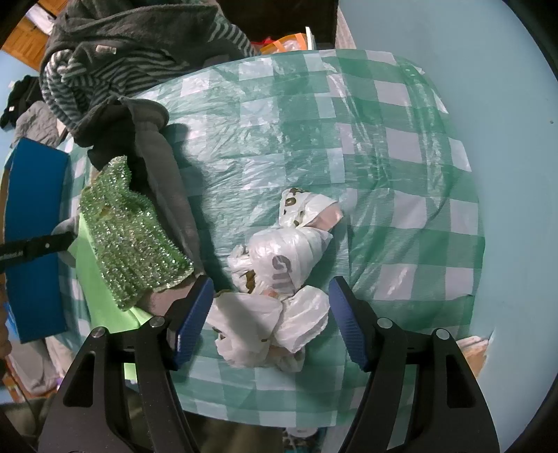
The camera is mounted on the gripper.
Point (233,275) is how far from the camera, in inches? 5.7 inches
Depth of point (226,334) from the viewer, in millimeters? 128 millimeters
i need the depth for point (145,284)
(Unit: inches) 5.7 inches
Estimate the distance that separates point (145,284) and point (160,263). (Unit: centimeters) 2.9 centimeters
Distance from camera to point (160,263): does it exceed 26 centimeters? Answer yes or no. No
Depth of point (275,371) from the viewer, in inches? 6.1 inches
